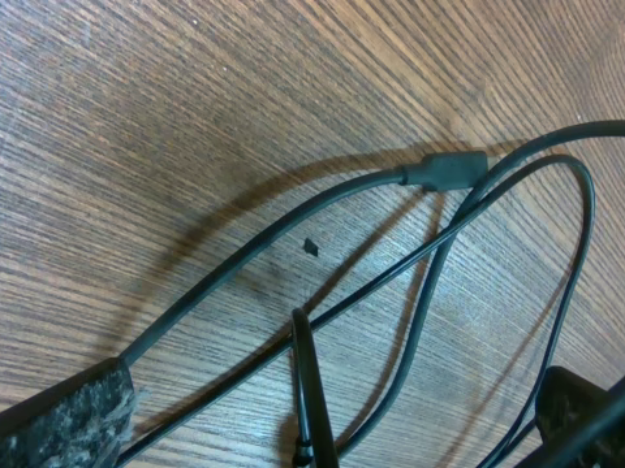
For this image, determine the depth of the spot at pixel (445, 428). (in metres) Answer: Maybe 0.20 m.
please estimate depth for the spot at pixel (472, 116)
(in metres) Answer: It's 0.14 m away.
nearer the camera? the spot at pixel (311, 150) or the spot at pixel (595, 104) Answer: The spot at pixel (311, 150) is closer.
Need depth of the spot at pixel (181, 429) from the camera. (in metres) Answer: Around 0.14 m.
How far from the camera would you say the spot at pixel (176, 280) is? (in metres) Answer: Looks like 0.12 m.
How far does the camera sit from the spot at pixel (496, 126)? (in metres) Answer: Depth: 0.14 m.
